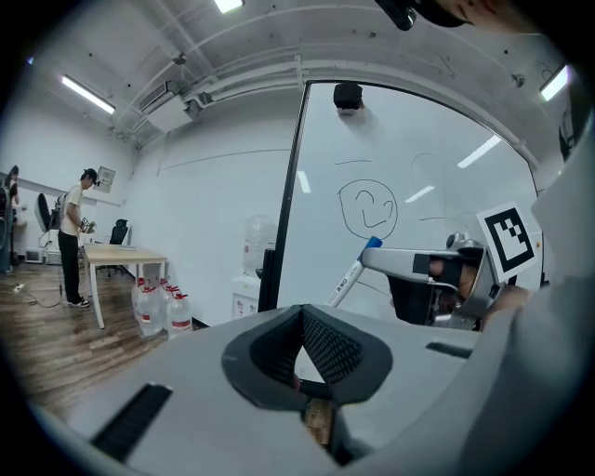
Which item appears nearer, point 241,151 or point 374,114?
point 374,114

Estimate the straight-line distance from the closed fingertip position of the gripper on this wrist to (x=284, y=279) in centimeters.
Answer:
18.8

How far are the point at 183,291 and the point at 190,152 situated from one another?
2.066m

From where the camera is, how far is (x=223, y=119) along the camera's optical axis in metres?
1.622

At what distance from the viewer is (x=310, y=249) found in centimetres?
28.5

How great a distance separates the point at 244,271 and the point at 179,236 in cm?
122.4

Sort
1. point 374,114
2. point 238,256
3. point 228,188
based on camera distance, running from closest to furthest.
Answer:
point 374,114 → point 238,256 → point 228,188

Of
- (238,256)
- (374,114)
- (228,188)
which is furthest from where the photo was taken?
(228,188)

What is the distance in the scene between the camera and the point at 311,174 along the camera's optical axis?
29.8 centimetres

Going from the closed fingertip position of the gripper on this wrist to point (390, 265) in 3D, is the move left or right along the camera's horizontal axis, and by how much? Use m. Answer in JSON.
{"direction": "right", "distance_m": 0.087}

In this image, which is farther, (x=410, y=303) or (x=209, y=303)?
(x=209, y=303)

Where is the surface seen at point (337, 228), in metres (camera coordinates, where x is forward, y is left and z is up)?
(0.278, -0.078, 0.016)

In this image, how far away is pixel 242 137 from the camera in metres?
1.483

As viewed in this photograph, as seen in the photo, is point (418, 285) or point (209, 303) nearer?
point (418, 285)

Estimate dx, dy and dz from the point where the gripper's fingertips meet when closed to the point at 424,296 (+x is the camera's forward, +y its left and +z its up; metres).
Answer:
(0.009, -0.133, -0.014)

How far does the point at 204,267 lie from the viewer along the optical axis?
1.375 meters

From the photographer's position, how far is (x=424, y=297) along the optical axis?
0.119 m

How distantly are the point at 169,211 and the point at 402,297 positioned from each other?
259.4 centimetres

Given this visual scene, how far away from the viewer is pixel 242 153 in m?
1.443

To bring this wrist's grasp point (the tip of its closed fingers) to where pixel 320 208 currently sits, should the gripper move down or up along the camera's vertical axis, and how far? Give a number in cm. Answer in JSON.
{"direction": "up", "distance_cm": 11.1}

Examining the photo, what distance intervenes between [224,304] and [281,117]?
7.335ft

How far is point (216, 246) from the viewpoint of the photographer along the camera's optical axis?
1.362 meters

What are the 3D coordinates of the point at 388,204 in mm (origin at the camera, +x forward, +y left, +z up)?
(262, -188, 67)

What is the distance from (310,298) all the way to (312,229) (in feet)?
0.477

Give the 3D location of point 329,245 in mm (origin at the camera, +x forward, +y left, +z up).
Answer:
(278, -62, -20)

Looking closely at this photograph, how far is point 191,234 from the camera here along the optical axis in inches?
58.00

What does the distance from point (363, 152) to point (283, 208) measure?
0.228 metres
